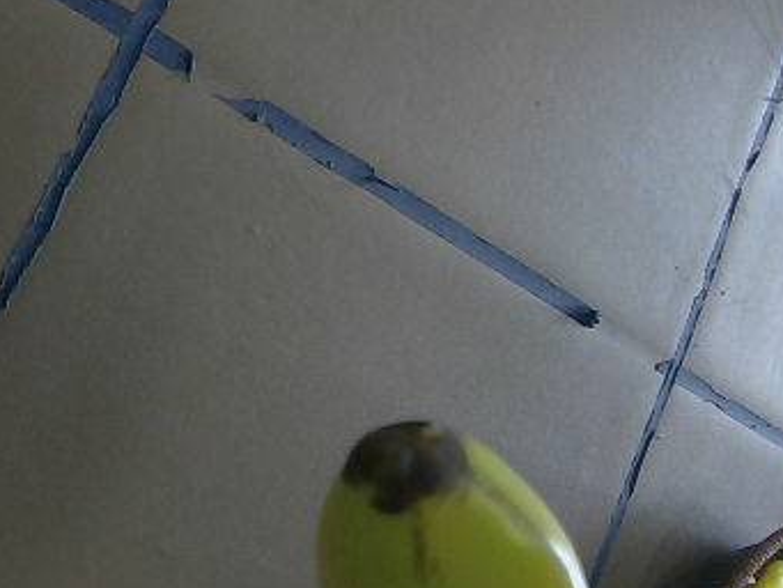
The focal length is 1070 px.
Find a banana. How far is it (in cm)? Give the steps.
Position in the image: (451, 573)
Opposite edges: (318, 555), (575, 555)
Span in pixels = 575 - 318 = 257 px
Actual span ~ 2.8 cm
Depth = focal length * actual span / span in pixels = 1070 * 2.8 / 257 = 11.7 cm
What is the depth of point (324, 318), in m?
0.440
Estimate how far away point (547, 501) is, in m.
0.555
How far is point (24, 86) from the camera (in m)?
0.345
